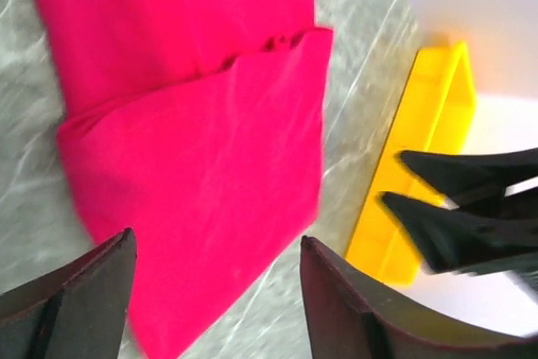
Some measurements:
the crimson cloth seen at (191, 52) ahead of fingertips along the approach axis - 160 mm
L/R of the crimson cloth w.r.t. gripper - left
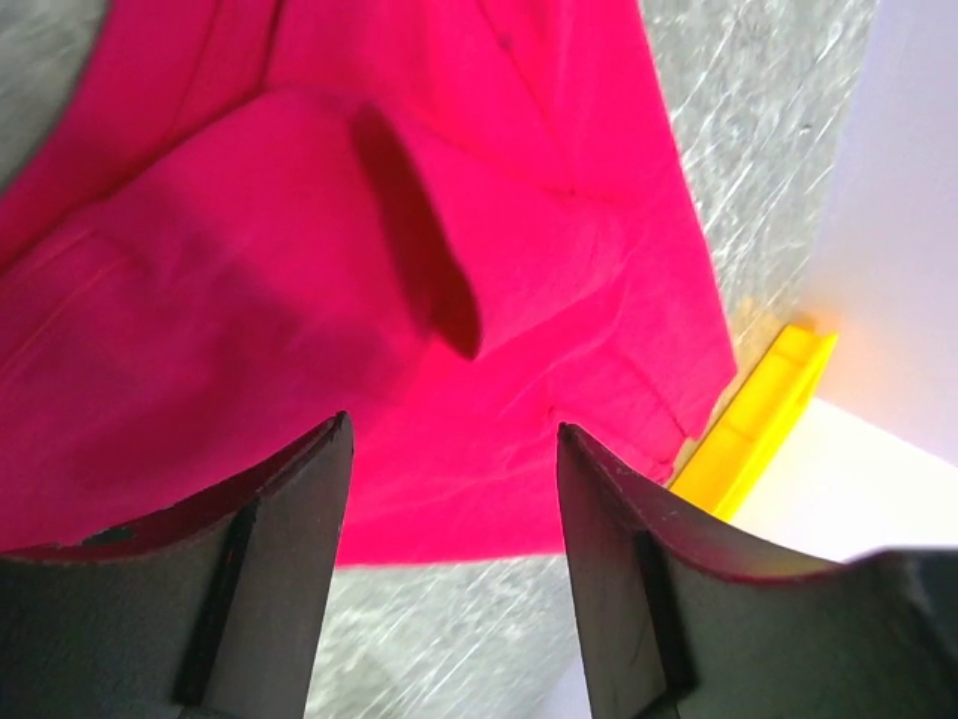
the crimson cloth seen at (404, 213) ahead of fingertips along the approach axis - 58 mm
L/R of the crimson cloth w.r.t. gripper - left
